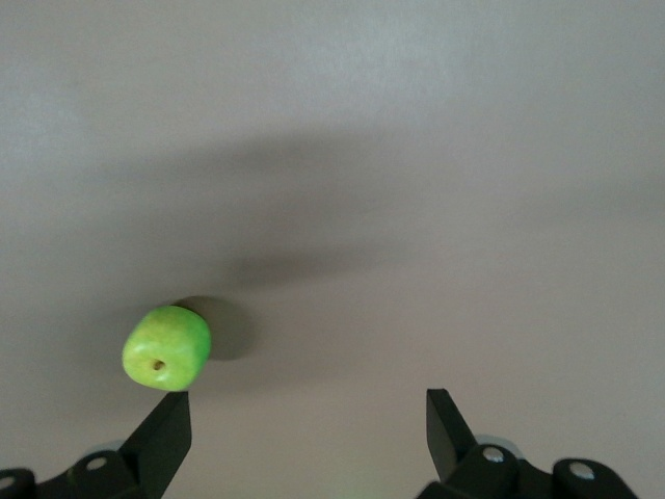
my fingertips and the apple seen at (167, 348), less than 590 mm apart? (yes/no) Yes
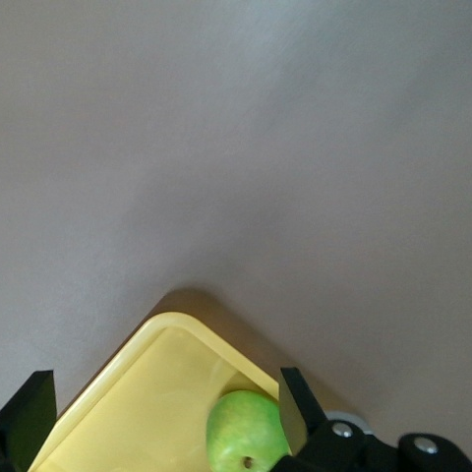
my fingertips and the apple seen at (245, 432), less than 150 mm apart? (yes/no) No
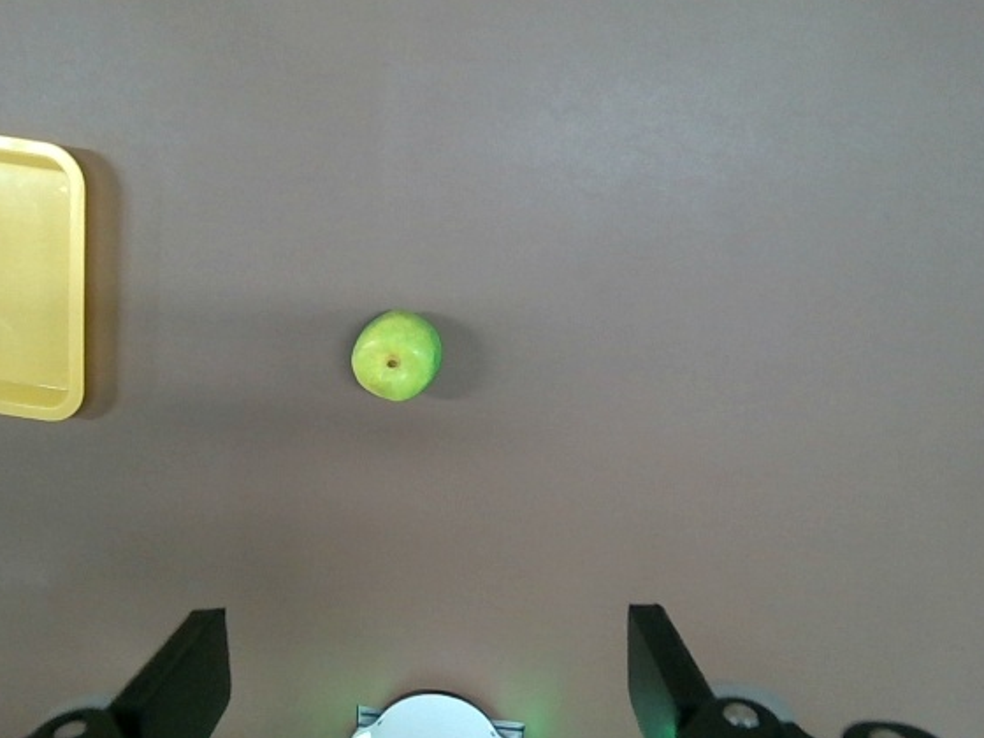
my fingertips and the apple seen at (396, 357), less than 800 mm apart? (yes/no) Yes
